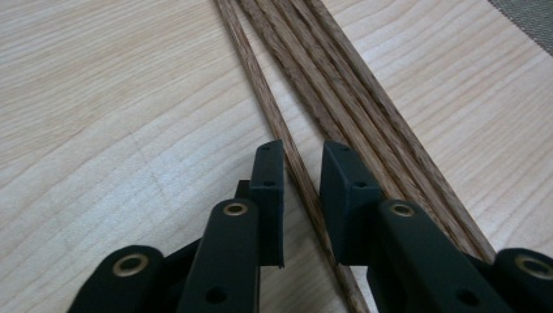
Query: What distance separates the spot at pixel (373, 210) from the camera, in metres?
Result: The camera is 0.073 metres from the spot at pixel (373, 210).
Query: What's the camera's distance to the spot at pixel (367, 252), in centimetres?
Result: Somewhere near 7.7 centimetres.
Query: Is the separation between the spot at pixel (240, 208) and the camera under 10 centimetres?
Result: yes
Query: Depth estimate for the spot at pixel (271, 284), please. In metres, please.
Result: Estimated at 0.101 metres.
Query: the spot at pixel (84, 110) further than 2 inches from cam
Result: yes
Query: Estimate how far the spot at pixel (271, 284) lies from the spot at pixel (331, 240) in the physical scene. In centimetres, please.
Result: About 3.3 centimetres.
